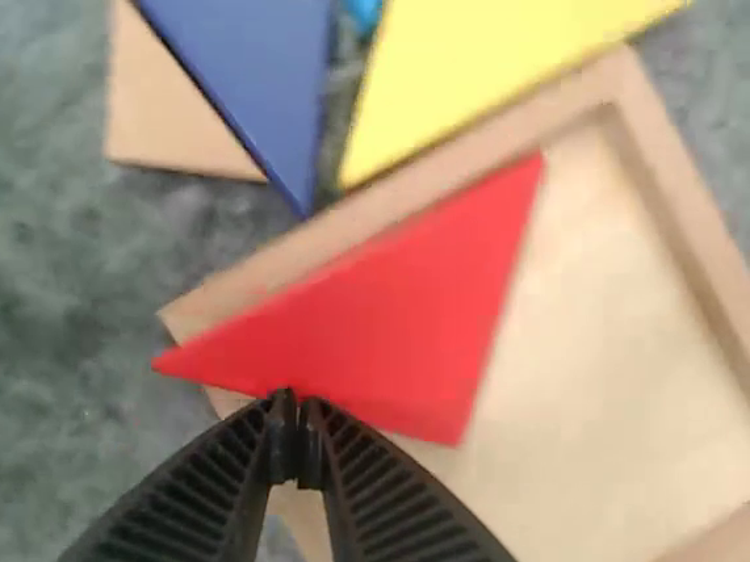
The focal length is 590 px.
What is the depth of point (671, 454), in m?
0.15
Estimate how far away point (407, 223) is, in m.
0.13
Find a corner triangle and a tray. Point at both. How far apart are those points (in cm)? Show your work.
Corner triangle: pixel (369, 328), depth ~ 13.0 cm
Tray: pixel (645, 137), depth ~ 13.6 cm
Offset in the image plane ~ 7.7 cm
Depth offset = 13.6 - 13.0 = 0.6 cm
Straight-line distance = sqrt(offset in the image plane**2 + depth offset**2) = sqrt(7.7**2 + 0.6**2) = 7.7 cm
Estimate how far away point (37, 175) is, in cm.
13.1
